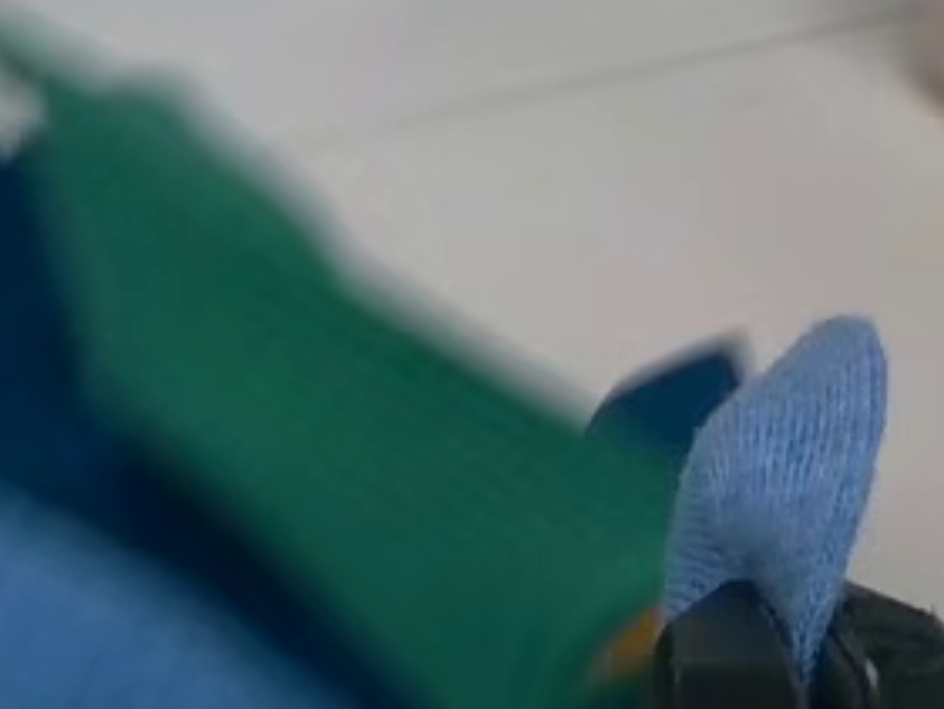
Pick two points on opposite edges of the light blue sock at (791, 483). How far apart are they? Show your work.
Actual span ≈ 1.3 cm
Endpoints: (692, 454), (866, 505)
Span in pixels = sqrt((866 - 692)^2 + (505 - 454)^2) = 181 px
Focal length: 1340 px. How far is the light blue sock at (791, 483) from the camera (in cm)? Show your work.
Depth = focal length * actual span / span in pixels = 1340 * 1.3 / 181 = 9.6 cm
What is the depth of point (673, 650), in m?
0.08
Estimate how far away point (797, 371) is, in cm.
9.8
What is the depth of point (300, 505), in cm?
16.2
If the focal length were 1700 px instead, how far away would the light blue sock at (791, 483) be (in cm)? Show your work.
Depth = focal length * actual span / span in pixels = 1700 * 1.3 / 181 = 12.2 cm
